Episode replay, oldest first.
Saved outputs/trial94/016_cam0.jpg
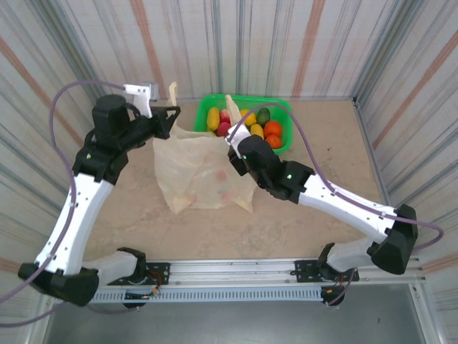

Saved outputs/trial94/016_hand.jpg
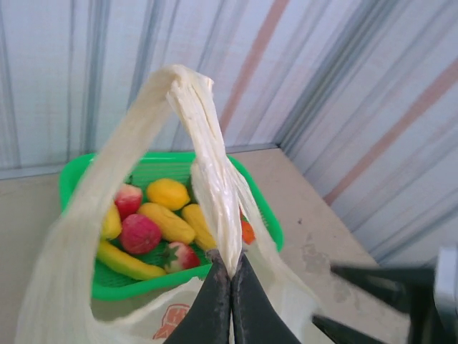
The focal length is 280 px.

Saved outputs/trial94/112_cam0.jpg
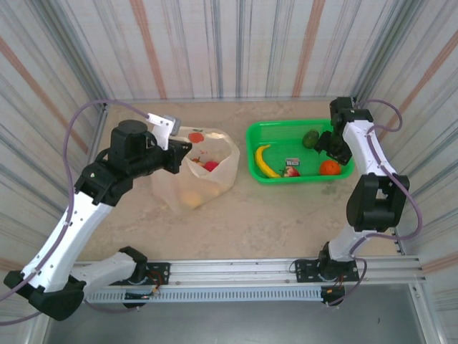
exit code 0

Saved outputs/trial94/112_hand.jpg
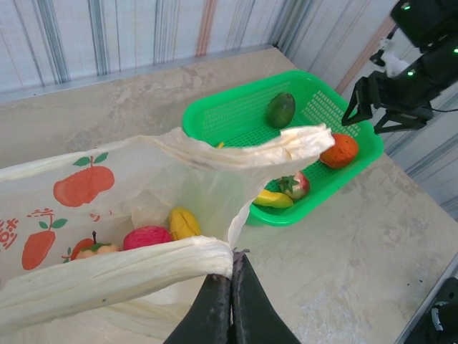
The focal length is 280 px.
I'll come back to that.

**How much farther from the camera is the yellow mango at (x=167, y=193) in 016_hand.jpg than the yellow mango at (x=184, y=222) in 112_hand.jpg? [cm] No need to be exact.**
13 cm

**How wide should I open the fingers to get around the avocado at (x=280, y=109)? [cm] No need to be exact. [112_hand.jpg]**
6 cm

